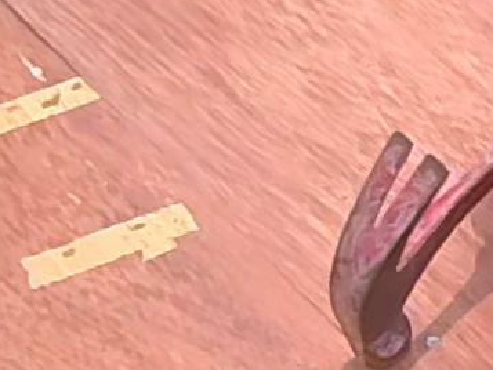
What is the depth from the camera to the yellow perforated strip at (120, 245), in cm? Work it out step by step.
Opposite edges: (26, 279), (195, 221)
Physical size parallel to the image plane ≈ 8.0 cm
Size in pixels = √((195 − 26)² + (279 − 221)²) = 179 px
Focal length ≈ 880 px
Depth = focal length × physical size / size in pixels = 880 × 8.0 / 179 = 39.3 cm
